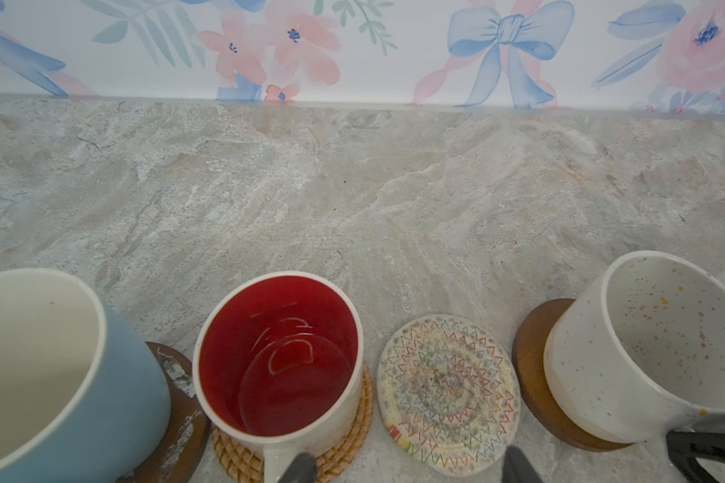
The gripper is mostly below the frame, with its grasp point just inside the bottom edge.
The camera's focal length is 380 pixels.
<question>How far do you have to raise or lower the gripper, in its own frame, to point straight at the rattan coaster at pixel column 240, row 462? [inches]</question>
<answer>The up/down offset of the rattan coaster at pixel column 240, row 462 from the tool axis, in the gripper's frame, is 5.0 inches down.</answer>
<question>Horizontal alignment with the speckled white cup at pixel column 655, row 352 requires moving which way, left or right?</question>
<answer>Right for the speckled white cup at pixel column 655, row 352.</answer>
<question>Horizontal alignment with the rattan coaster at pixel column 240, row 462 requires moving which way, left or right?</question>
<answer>Left for the rattan coaster at pixel column 240, row 462.</answer>
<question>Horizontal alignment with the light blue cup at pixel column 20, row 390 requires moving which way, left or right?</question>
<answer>Left for the light blue cup at pixel column 20, row 390.</answer>
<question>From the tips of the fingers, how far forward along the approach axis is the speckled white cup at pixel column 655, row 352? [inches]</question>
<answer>Approx. 5.9 inches.</answer>
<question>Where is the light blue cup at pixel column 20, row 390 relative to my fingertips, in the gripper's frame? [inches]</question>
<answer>Shift 7.8 inches left, 2.3 inches down and 3.4 inches forward.</answer>
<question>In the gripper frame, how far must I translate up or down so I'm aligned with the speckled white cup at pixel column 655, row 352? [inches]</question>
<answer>Shift 3.6 inches down.</answer>
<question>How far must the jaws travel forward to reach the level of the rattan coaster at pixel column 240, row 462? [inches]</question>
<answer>About 3.8 inches.</answer>
